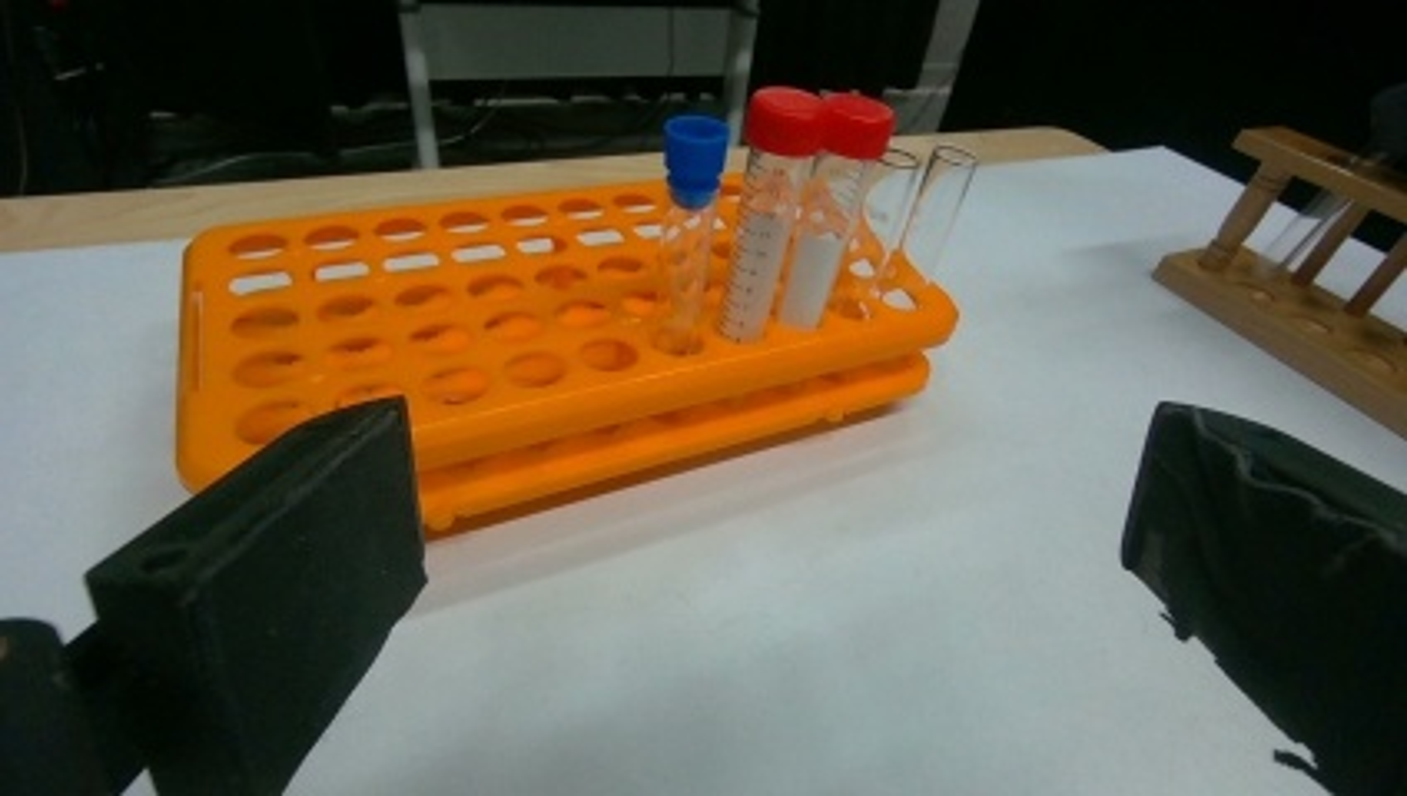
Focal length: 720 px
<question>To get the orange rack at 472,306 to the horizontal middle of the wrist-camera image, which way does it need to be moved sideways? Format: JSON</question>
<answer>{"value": "right"}</answer>
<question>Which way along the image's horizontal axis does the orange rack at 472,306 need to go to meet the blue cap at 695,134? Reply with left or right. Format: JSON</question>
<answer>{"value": "right"}</answer>
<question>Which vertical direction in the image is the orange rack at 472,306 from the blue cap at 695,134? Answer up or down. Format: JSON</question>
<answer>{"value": "down"}</answer>
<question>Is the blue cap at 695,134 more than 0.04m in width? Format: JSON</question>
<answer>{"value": false}</answer>
